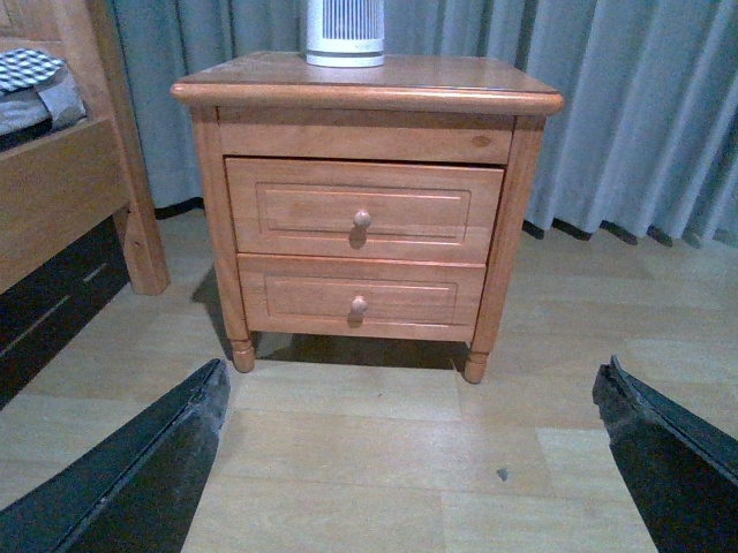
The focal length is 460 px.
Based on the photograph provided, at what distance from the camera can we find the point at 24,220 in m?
0.628

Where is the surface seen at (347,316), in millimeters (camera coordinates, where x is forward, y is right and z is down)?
(726, -33, 52)

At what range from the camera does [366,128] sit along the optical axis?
1.874 ft

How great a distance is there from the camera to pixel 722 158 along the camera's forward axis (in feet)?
3.935

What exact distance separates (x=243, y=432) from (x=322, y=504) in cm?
17.6

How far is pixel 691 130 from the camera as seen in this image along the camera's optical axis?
116.1cm

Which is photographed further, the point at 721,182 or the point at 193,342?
the point at 721,182

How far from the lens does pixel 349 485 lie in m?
0.638

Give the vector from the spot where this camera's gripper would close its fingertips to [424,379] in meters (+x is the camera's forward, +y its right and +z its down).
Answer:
(0.712, 0.091, 0.149)

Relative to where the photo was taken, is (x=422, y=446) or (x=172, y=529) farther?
(x=422, y=446)

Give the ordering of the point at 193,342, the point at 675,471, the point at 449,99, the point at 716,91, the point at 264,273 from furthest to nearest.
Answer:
the point at 716,91 → the point at 193,342 → the point at 264,273 → the point at 449,99 → the point at 675,471

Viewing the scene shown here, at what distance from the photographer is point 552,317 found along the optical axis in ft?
3.218

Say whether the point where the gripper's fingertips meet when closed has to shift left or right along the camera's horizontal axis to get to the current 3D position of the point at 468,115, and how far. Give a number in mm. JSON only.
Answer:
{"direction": "right", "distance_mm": 114}

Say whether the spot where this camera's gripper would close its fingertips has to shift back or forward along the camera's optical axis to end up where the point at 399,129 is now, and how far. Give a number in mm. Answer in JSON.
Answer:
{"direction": "forward", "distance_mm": 470}

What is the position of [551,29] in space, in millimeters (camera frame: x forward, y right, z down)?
(1021, 410, -569)

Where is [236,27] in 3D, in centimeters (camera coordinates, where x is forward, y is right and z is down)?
(97.6, -28.1, -54.8)

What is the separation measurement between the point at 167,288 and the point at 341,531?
2.230 feet

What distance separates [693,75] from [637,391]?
52.03 inches

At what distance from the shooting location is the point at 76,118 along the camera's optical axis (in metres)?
0.757

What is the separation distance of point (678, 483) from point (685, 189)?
142.9cm

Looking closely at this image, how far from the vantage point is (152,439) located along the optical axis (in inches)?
2.92

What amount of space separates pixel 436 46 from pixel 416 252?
58.7cm

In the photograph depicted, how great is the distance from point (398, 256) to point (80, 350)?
623 mm

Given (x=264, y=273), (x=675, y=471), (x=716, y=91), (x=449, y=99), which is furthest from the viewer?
(x=716, y=91)

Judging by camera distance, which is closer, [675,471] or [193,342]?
[675,471]

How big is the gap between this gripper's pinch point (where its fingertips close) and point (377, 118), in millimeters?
514

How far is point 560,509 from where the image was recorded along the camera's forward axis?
0.608m
